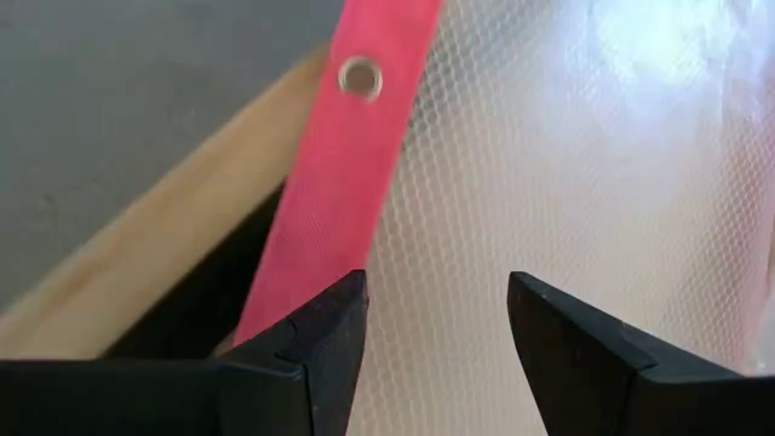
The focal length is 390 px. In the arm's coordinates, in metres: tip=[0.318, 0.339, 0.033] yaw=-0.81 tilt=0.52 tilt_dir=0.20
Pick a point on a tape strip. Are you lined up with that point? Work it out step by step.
Tape strip: at (319, 242)
Spot straight below the gripper: (397, 284)
Gap right in the picture ≈ -0.029 m
Gap up in the picture ≈ 0.013 m
Picture right, in the arm's axes = (cos(yaw), sin(yaw)) = (cos(-0.81), sin(-0.81)) = (0.689, -0.724)
Picture up, in the arm's axes = (-sin(yaw), cos(yaw)) = (0.724, 0.689)
Move = gap right * picture right + gap up * picture up = -0.029 * (0.689, -0.724) + 0.013 * (0.724, 0.689) = (-0.011, 0.030) m
Target = tip + move = (0.318, 0.339) + (-0.011, 0.030) = (0.307, 0.369) m
Length of the move = sqrt((-0.011)^2 + 0.030^2) = 0.032 m
Lined up (within 0.02 m)? 0.032 >= 0.02, so no
